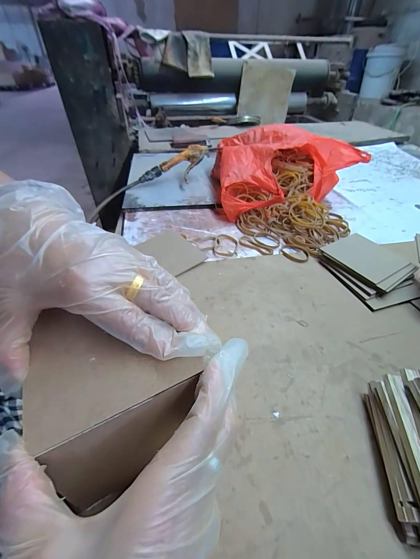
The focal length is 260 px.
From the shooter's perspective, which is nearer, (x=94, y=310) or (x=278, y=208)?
(x=94, y=310)

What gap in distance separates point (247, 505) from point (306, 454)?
0.065m

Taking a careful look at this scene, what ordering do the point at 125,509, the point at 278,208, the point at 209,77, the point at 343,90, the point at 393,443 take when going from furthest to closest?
the point at 343,90 → the point at 209,77 → the point at 278,208 → the point at 393,443 → the point at 125,509

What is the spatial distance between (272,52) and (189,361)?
5.786 feet

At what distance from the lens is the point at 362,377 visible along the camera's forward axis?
0.948ft

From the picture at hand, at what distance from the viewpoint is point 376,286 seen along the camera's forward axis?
374mm

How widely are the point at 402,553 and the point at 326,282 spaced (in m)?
0.296

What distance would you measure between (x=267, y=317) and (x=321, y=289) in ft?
0.354

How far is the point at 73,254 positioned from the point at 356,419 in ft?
0.963

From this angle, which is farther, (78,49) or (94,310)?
(78,49)

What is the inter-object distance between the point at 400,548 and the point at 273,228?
444mm

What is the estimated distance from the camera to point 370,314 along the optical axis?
0.359 metres

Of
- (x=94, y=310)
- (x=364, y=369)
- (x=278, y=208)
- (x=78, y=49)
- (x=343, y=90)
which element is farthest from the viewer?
(x=343, y=90)

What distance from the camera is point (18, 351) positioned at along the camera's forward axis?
0.554ft

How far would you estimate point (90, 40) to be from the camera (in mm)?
892

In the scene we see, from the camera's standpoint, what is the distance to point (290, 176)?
609 millimetres

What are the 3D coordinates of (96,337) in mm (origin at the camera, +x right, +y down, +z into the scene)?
(-81, 41, 191)

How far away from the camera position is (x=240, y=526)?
0.656ft

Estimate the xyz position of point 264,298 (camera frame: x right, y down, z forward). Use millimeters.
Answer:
(81, 27, 382)

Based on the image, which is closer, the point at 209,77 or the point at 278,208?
the point at 278,208

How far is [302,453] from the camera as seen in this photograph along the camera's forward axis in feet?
0.771

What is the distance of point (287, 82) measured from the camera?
1247mm

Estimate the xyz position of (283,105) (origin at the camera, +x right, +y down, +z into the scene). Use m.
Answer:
(0.384, -0.909, 1.297)
